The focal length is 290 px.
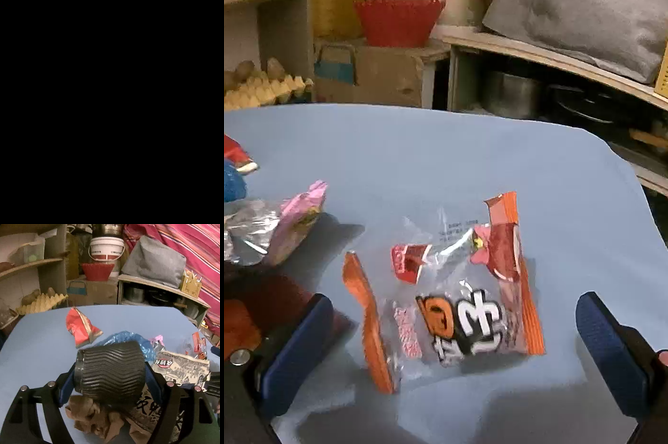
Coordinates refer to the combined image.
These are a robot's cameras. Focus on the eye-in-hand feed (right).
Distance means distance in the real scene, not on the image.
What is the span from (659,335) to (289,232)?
24.1cm

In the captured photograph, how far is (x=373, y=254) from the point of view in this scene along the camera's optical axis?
18.8 centimetres

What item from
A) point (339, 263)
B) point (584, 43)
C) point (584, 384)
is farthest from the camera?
point (584, 43)

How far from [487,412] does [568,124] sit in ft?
2.240

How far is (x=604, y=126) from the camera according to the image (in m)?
0.619

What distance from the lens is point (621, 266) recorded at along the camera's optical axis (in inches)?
7.44

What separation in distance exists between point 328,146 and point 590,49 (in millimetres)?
609

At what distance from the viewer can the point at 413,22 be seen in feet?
1.861

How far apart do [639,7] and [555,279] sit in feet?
2.107

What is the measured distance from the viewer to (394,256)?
120 mm

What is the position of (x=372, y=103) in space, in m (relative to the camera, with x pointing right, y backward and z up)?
(-0.170, -0.623, 0.272)

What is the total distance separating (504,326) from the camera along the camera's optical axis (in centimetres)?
10.9

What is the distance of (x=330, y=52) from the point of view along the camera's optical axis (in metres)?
0.607

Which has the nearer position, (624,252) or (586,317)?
(586,317)

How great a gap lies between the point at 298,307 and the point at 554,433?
0.472 ft

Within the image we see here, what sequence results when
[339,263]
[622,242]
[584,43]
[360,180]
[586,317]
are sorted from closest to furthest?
[586,317]
[339,263]
[622,242]
[360,180]
[584,43]

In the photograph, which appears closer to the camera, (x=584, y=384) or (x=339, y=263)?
(x=584, y=384)

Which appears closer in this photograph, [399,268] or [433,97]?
[399,268]

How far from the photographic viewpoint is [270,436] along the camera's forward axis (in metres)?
0.042

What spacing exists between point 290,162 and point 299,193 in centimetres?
5.5

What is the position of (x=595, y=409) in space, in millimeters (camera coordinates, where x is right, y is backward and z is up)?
(77, -115, -98)

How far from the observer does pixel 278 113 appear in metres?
0.337

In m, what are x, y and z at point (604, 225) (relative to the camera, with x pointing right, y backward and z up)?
(0.133, -0.221, -0.003)
